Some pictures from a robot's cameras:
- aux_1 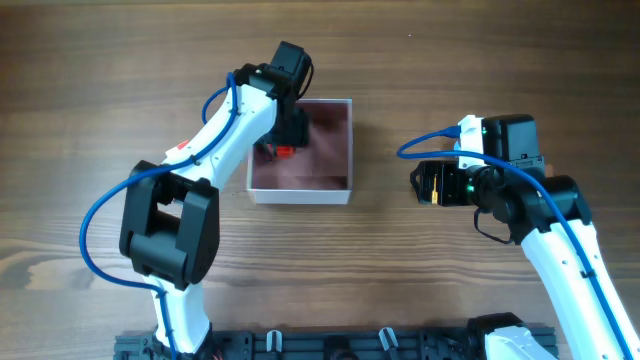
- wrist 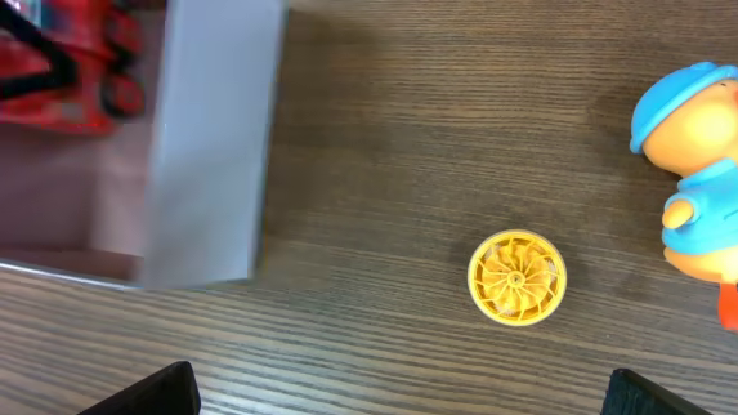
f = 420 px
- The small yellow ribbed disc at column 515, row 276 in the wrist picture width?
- 5.1 centimeters
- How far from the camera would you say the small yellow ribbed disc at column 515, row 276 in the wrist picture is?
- 22.1 centimeters
